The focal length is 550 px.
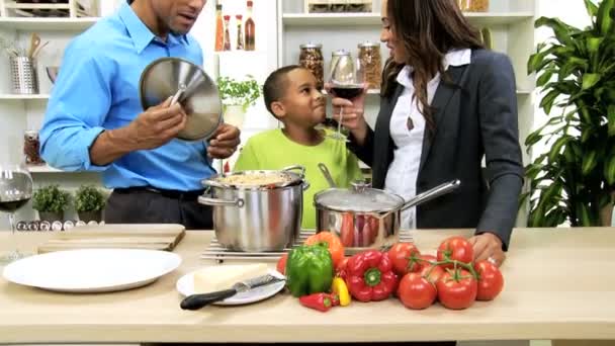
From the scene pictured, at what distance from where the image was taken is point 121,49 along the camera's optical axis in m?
1.59

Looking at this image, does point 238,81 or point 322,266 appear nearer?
point 322,266

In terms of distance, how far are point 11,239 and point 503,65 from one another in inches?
53.8

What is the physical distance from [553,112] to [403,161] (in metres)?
2.14

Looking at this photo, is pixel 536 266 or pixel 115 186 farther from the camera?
pixel 115 186

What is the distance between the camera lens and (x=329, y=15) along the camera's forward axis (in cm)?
296

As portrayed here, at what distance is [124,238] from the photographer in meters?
1.32

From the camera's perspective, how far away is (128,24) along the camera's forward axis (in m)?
1.63

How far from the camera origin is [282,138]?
6.74 ft

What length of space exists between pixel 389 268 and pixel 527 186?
2.35 metres

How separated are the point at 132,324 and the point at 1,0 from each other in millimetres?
2690

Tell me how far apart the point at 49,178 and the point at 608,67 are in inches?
124

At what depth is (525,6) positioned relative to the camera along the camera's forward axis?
10.1 ft

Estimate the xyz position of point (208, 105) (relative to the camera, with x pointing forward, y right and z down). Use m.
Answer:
(1.39, -0.25, -0.17)

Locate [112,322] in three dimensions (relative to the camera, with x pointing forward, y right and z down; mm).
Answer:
(903, -320, 246)

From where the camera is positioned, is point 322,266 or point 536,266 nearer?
point 322,266

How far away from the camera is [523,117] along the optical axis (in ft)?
10.4

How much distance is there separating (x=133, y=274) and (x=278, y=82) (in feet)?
3.77

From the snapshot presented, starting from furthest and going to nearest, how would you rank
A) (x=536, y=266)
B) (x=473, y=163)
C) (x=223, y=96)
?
(x=223, y=96), (x=473, y=163), (x=536, y=266)

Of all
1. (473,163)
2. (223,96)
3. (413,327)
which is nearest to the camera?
(413,327)

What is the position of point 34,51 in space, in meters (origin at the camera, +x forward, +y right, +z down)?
(3.12, -1.55, -0.69)

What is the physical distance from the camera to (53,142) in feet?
4.77

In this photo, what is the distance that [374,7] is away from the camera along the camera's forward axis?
10.5ft
